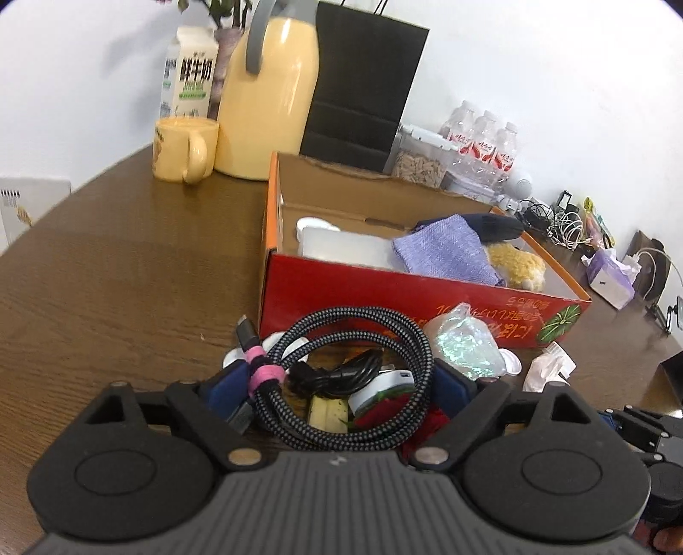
Input: Who is nearer to the camera, the spot at (187, 130) or the spot at (567, 153)?
Output: spot at (187, 130)
Input: How far does the camera sit from the spot at (110, 237)? (Unit: inches) Just the number.
Output: 10.0
Input: From this vantage point, how far off is the spot at (183, 162)? (Unit: inches) Just the number.
Output: 14.3
Input: Of the spot at (542, 156) and the spot at (433, 169), which sits deeper in the scene?
Output: spot at (542, 156)
Input: I'd like the distance from the camera to the spot at (152, 259). (Unit: inches) Just the number.
Output: 9.7
